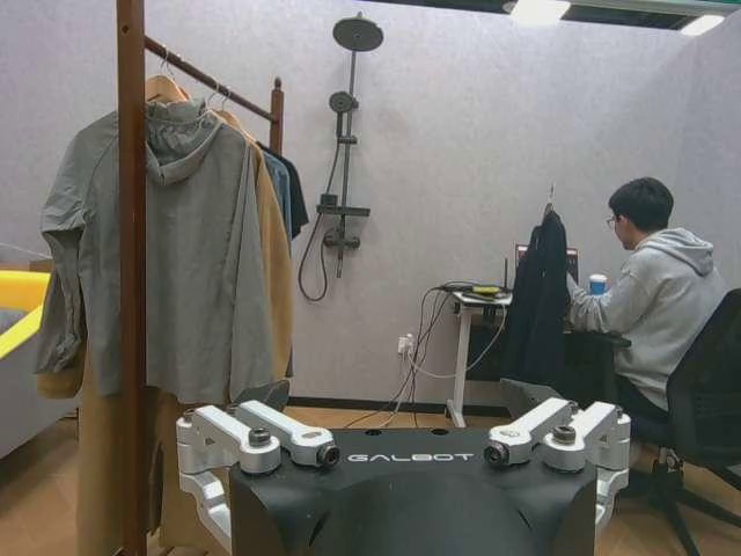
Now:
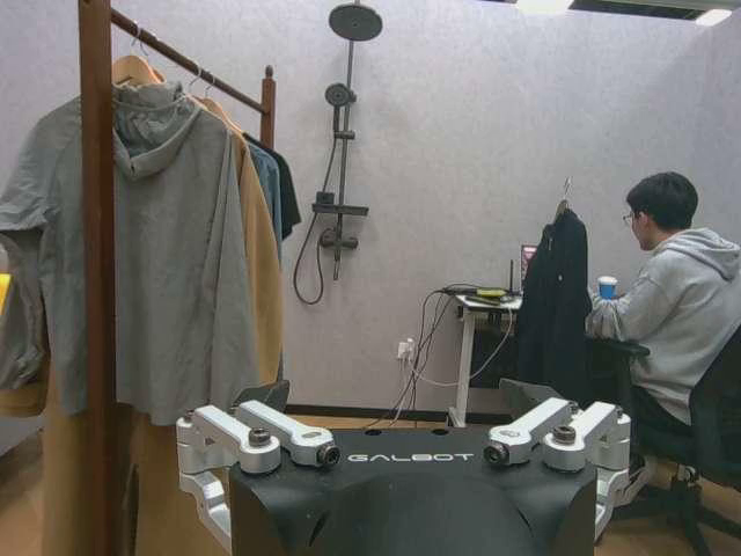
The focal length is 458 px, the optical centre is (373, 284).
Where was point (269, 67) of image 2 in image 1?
[278, 79]
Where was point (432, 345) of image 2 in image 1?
[430, 340]
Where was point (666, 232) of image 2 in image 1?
[644, 232]
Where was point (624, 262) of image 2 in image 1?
[613, 260]
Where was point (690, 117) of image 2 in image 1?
[677, 122]
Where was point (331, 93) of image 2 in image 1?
[335, 100]
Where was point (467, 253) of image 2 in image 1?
[464, 252]
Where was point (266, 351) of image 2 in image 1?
[279, 339]
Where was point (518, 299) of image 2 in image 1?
[510, 295]
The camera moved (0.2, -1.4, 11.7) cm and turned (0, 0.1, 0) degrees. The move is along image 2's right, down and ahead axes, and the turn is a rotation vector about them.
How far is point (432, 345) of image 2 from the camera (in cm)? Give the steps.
In image 1: (430, 340)
Lens distortion: small
With the camera's turn undone = (430, 340) rotated by (0, -0.1, 0) degrees = (429, 340)
Shift in y = 340 - 345 = -5 px, too small to triangulate
Depth ~ 245.5 cm
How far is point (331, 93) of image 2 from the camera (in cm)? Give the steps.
In image 1: (335, 100)
Lens distortion: small
With the camera's turn undone = (335, 100) rotated by (0, -0.1, 0) degrees = (334, 100)
Shift in y = 100 - 93 = 7 px, too small to triangulate
Depth ~ 209.4 cm
